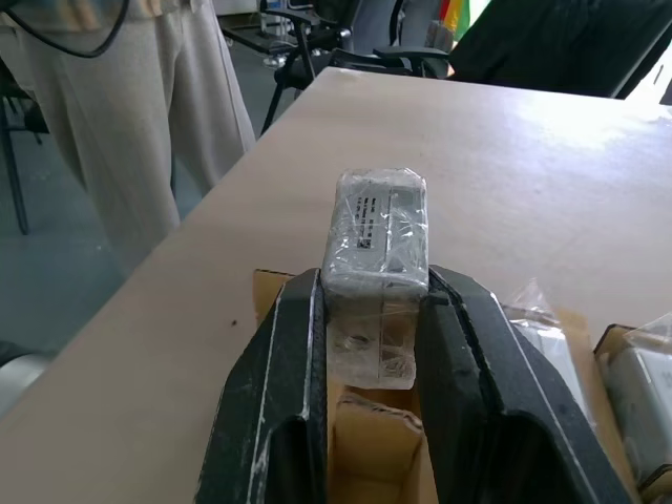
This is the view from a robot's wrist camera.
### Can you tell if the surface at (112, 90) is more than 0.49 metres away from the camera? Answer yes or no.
Yes

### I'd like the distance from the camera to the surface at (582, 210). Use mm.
Roughly 271 millimetres from the viewpoint.

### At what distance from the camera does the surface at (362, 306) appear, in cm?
Close to 9.0 centimetres.

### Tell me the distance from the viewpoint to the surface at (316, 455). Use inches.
I'd estimate 2.4 inches.

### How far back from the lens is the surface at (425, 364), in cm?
I'd say 7.8 centimetres.

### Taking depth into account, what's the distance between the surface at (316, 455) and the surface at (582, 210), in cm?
Close to 27.4 centimetres.

